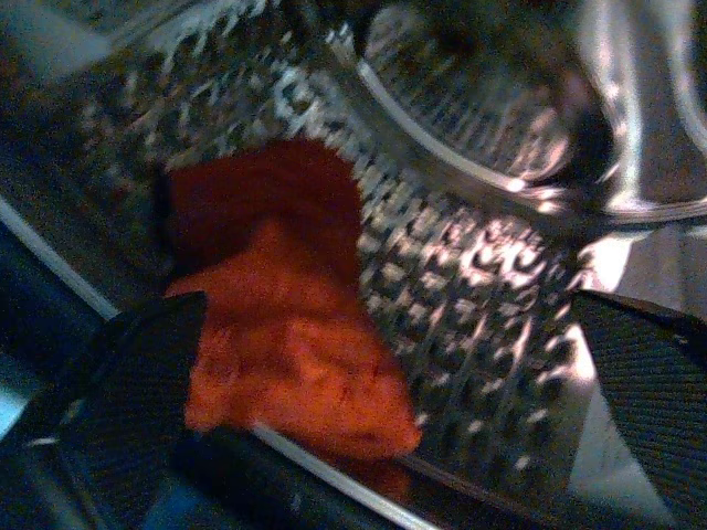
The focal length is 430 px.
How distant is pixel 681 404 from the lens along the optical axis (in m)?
0.077

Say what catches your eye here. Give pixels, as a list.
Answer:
- metal drum (464, 287)

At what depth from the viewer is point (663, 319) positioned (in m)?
0.082

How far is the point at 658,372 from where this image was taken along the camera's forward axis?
0.081 metres

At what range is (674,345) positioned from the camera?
3.05 inches

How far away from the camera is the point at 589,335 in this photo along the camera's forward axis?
103 millimetres

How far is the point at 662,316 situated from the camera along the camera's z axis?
8.3cm
